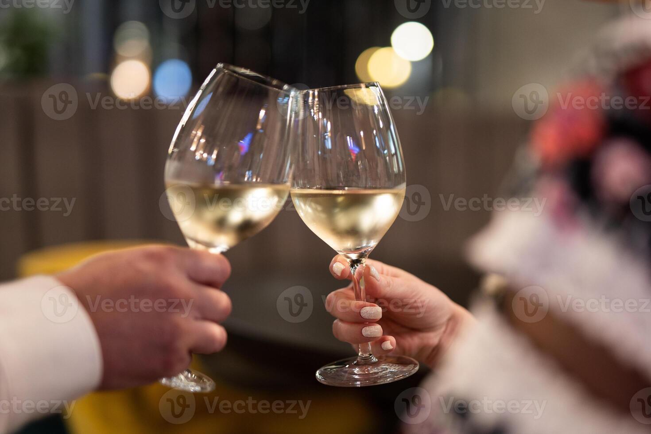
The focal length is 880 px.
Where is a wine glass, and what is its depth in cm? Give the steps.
Position in the image: (228, 167)
Opposite edges: (184, 388), (249, 71)
Size in the image = sqrt((249 - 184)^2 + (388 - 71)^2) = 324 px
Real size: about 22.0 cm
Depth = focal length * real size / size in the image = 880 * 22.0 / 324 = 59.8 cm
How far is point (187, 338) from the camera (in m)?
0.558
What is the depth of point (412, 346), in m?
0.680
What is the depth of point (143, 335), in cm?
54.3
